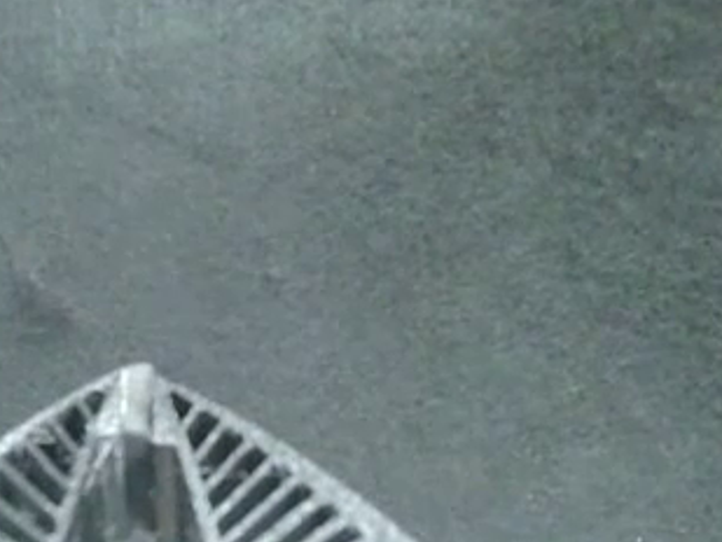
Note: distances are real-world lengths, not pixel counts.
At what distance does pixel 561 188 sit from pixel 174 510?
0.132m

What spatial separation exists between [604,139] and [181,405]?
135mm

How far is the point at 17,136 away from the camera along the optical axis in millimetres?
224

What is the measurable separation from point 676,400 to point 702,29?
81 millimetres

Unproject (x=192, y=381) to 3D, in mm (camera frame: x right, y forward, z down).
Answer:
(-34, 210, 22)

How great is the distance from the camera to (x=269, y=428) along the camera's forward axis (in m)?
0.209

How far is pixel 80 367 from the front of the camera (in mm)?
210

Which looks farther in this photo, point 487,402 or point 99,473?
point 487,402

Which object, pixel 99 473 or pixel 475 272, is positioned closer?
pixel 99 473

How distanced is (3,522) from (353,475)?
11.4cm

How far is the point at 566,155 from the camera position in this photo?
8.95 inches

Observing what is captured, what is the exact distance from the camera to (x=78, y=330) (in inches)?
8.36

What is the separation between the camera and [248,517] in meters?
0.102

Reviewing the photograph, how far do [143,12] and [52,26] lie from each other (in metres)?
0.021

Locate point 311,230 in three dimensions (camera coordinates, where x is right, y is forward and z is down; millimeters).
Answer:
(-10, 221, -8)

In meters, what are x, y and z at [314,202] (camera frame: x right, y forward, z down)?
(-0.010, 0.222, -0.014)

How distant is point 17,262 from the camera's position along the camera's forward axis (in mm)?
216

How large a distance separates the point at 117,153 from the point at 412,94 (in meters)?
0.065

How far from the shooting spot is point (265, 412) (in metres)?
0.209

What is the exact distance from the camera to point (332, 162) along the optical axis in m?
0.225
